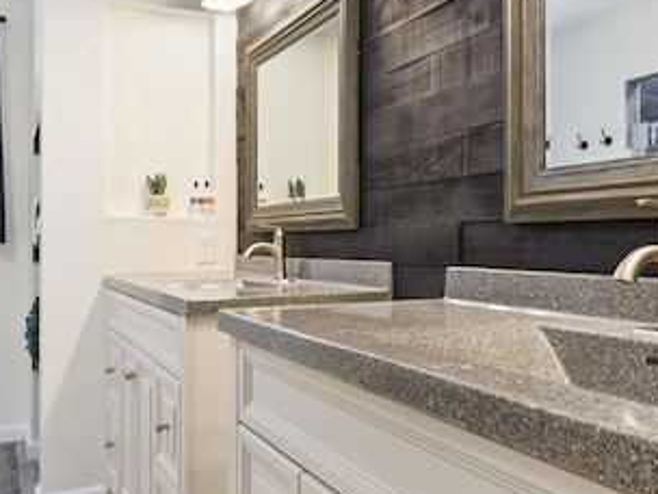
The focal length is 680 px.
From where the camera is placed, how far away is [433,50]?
161cm

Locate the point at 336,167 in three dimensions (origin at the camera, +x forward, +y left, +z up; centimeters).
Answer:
(201, -2, 23)

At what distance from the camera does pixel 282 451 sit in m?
1.04

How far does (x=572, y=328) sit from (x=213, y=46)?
225cm

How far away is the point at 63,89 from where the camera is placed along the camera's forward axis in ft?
8.71

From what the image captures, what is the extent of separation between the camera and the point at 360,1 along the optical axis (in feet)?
6.36

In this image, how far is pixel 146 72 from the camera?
9.36 ft

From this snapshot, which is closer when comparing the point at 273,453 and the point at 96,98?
the point at 273,453

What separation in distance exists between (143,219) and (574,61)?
1948mm

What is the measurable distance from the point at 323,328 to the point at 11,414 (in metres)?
3.11

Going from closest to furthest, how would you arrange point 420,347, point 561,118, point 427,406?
point 427,406, point 420,347, point 561,118

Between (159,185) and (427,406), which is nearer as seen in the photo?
(427,406)

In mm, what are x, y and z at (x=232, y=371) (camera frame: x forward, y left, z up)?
(1254, 179, -233)

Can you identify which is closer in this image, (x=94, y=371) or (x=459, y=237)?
(x=459, y=237)

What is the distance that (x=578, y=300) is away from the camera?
119 cm

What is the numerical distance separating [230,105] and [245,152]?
266 mm

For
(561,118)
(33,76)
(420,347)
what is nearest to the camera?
(420,347)

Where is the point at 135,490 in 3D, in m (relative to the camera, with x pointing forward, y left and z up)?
(2.10, 0.61, -0.77)

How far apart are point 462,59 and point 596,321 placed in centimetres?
67

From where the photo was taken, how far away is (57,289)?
103 inches

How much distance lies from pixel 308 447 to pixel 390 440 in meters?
0.22

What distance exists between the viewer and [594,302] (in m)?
1.16

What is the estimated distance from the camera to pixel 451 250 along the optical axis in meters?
1.55
